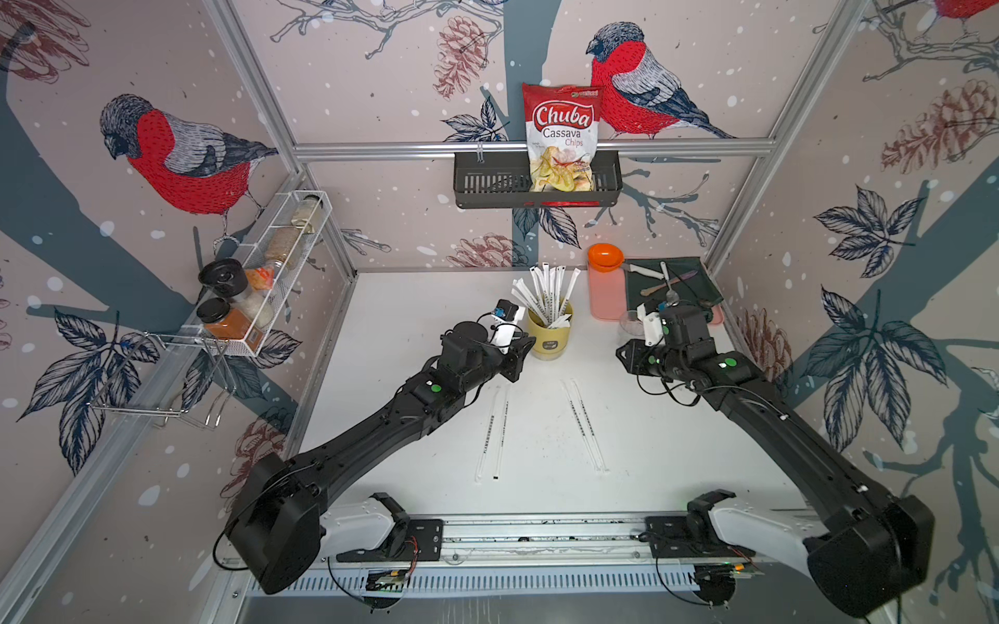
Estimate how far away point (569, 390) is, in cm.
95.9
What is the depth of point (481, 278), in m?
1.274
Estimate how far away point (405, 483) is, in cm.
84.6
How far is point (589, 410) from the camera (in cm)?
92.6
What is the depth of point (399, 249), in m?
1.223
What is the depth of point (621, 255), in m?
1.204
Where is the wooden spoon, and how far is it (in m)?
(644, 293), 1.152 m
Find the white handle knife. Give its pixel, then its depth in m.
(632, 267), 1.217 m
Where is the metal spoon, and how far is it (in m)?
(673, 298), 1.146 m
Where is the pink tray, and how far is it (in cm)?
(607, 291), 116.4 cm
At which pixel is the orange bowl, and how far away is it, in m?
(602, 257), 1.214 m
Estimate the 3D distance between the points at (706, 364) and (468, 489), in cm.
56.5
